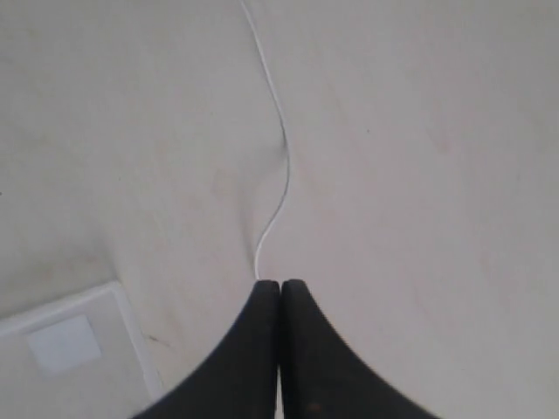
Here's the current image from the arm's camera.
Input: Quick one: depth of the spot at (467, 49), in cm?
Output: 23.9cm.
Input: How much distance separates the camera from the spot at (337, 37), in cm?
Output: 23.0cm.
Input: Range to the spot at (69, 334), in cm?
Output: 22.6cm.
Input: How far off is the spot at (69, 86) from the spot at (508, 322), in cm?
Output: 27.4cm.
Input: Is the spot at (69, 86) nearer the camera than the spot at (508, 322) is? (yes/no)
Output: Yes.
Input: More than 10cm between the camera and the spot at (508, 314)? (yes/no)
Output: Yes.
